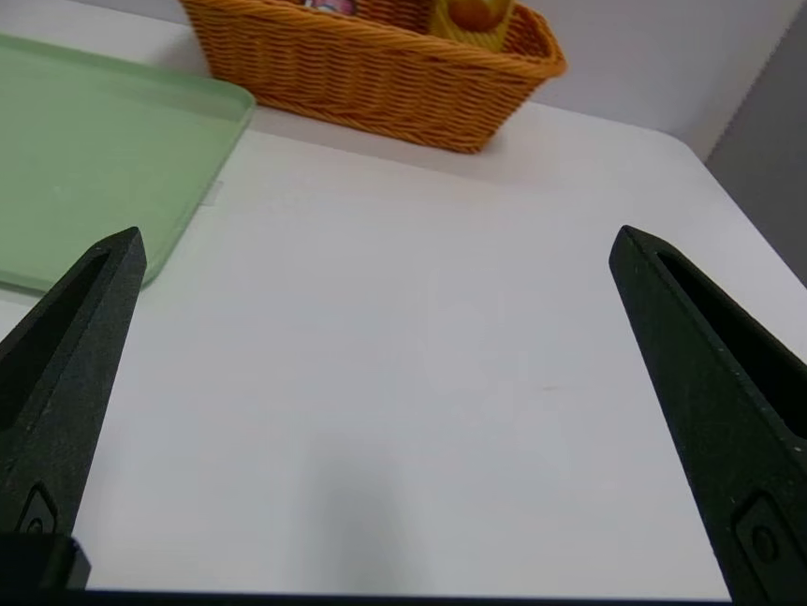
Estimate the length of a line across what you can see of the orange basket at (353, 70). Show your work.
Real size ≈ 25.2 cm
Edge pixels: (184, 6), (534, 89)
Apparent size = √((534 − 184)² + (89 − 6)²) = 360 px
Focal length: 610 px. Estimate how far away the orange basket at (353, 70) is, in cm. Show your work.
Distance = focal length × real size ÷ apparent size = 610 × 25.2 ÷ 360 = 42.7 cm
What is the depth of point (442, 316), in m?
0.319
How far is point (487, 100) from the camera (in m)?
0.438
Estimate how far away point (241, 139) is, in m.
0.439
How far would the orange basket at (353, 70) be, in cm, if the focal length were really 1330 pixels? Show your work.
Distance = focal length × real size ÷ apparent size = 1330 × 25.2 ÷ 360 = 93.1 cm
